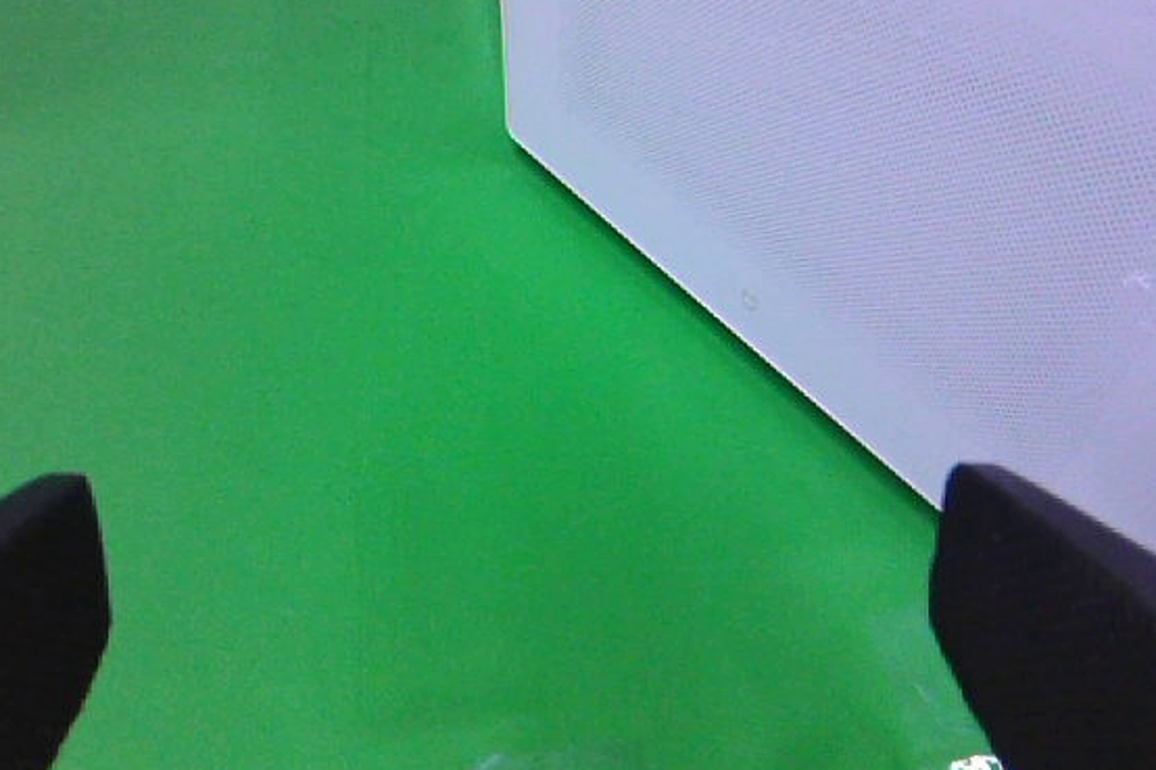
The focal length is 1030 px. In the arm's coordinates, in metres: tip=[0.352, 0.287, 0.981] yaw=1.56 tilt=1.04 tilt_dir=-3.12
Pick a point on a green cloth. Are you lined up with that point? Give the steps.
Green cloth: pixel (280, 238)
Spot straight below the gripper: below the image
Offset right in the image ≈ -0.135 m
Offset up in the image ≈ 0.296 m
Image right, in the arm's axes = (cos(yaw), sin(yaw)) = (cos(1.56), sin(1.56)) = (0.011, 1.000)
Image up, in the arm's axes = (-sin(yaw), cos(yaw)) = (-1.000, 0.011)
Move = offset right × image right + offset up × image up = -0.135 × (0.011, 1.000) + 0.296 × (-1.000, 0.011) = (-0.297, -0.132) m
Goal = tip + move = (0.352, 0.287) + (-0.297, -0.132) = (0.055, 0.155) m
Length of the move = √((-0.297)² + (-0.132)²) = 0.325 m
Lined up (within 0.02 m)? 0.325 ≥ 0.02, so no
